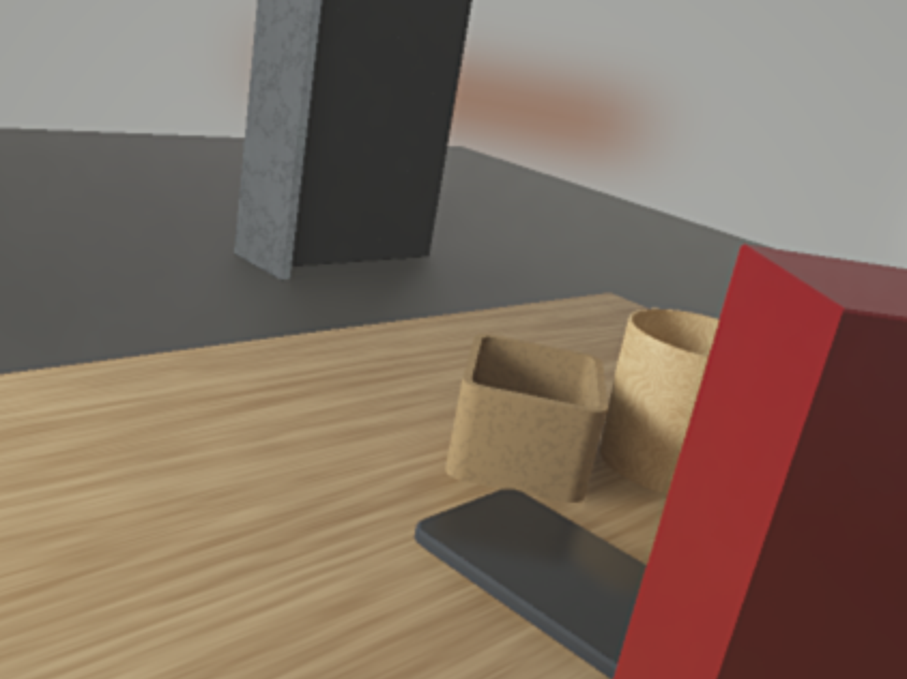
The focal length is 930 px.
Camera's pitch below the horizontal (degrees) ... 19 deg
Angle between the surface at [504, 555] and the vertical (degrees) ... 90 deg
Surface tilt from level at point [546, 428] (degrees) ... 90 deg
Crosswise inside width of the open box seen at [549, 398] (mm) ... 68 mm
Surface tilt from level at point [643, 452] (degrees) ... 88 deg
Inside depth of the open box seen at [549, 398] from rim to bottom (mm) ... 49 mm
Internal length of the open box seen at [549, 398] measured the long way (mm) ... 79 mm
